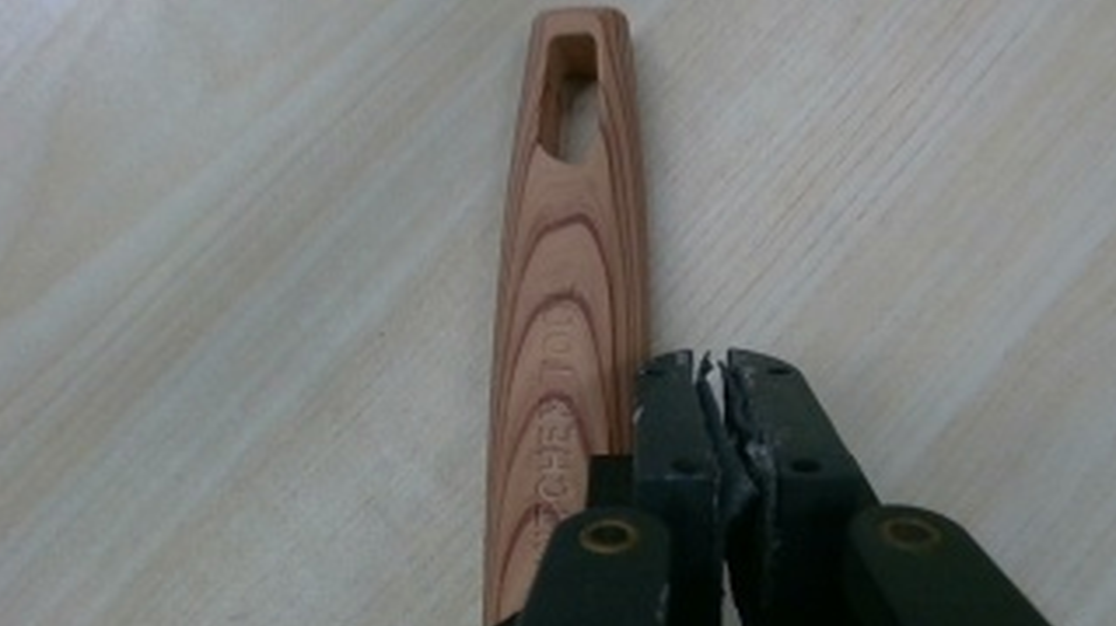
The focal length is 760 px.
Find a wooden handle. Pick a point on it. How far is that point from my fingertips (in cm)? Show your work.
Where the fingertips would meet: at (715, 411), depth ~ 11.4 cm
Wooden handle: at (564, 292), depth ~ 11.0 cm
Ahead = object depth - fingertip depth = 11.0 - 11.4 = -0.4 cm
Right of the fingertips ~ -2.2 cm
Down from the fingertips ~ -1.7 cm
Total distance = sqrt(ahead**2 + right**2 + down**2) = sqrt((-0.4)**2 + (-2.2)**2 + (-1.7)**2) = 2.8 cm
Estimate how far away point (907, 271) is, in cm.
12.5
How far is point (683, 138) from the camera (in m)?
0.131
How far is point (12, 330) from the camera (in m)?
0.132
